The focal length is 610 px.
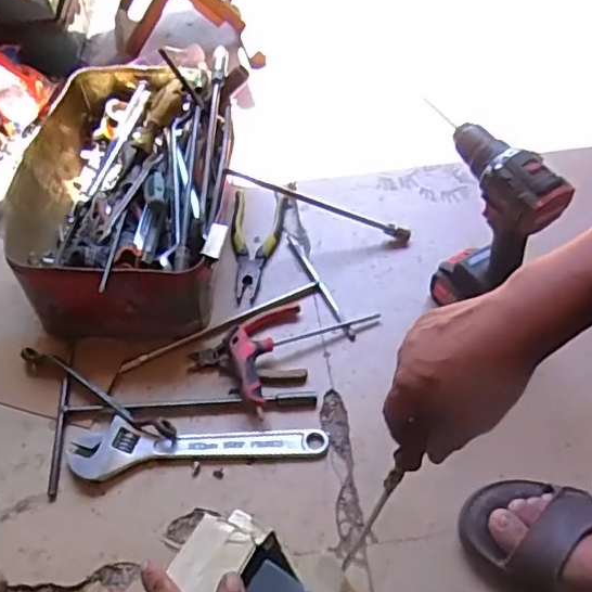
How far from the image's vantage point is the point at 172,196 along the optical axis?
766 millimetres

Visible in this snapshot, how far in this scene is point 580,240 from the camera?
16.34 inches

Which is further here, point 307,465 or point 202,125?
point 202,125

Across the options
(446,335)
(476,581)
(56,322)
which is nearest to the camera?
(446,335)

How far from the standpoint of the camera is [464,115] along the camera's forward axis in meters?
2.575

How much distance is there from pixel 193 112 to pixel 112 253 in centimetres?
25.4

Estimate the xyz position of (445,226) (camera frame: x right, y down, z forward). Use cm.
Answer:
(21.4, -10.0, 89.1)

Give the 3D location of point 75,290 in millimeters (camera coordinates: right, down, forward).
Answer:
(-259, -7, 705)

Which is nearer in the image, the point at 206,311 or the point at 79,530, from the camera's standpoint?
the point at 79,530

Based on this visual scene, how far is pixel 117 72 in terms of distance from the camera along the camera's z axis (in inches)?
35.87

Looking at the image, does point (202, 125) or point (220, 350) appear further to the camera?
point (202, 125)

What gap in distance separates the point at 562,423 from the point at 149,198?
1.785ft

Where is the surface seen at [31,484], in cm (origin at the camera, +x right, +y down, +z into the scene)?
(-30.0, 21.4, 67.6)

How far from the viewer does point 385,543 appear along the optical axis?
63.8 centimetres

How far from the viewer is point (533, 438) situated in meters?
0.711

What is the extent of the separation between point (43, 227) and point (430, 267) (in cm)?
53.9

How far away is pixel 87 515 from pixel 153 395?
0.153 metres

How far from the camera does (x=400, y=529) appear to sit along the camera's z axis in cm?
65.0

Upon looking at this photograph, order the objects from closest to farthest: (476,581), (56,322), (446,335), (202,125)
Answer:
(446,335) → (476,581) → (56,322) → (202,125)

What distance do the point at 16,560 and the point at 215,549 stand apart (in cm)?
29.0

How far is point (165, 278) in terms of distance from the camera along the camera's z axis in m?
0.687

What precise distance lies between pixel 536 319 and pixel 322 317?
404 millimetres

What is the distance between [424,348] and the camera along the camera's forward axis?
17.84 inches
